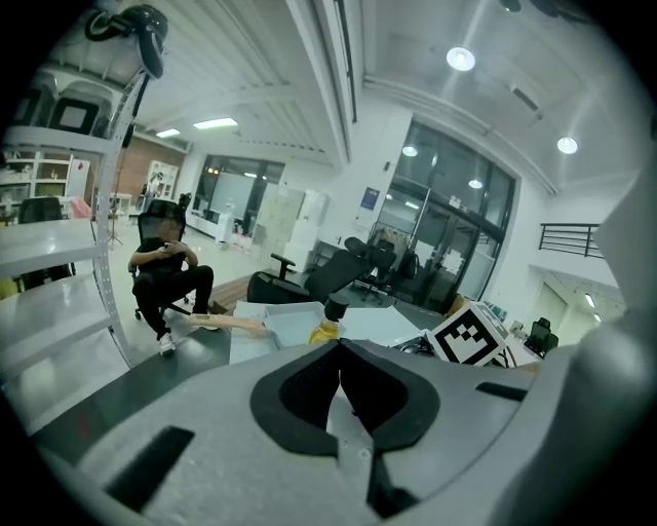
Operator: please estimate depth for pixel (337,183)
I need it in metres. Tell me briefly.
Robot: Looks like 3.14 m.
Operator: Not the pixel distance, the real one: how far is pixel (274,212) from pixel (372,216), in metres? Tell me briefly.
Robot: Looks like 2.04 m.
Operator: Can you tell how far pixel (234,241) is from the camera, in metres? Tell me briefly.
Robot: 3.55 m from the camera.
Operator: Please tell me the depth of pixel (274,212) as seen from the camera. I need it in metres. Answer in a sentence.
Robot: It's about 3.00 m away.
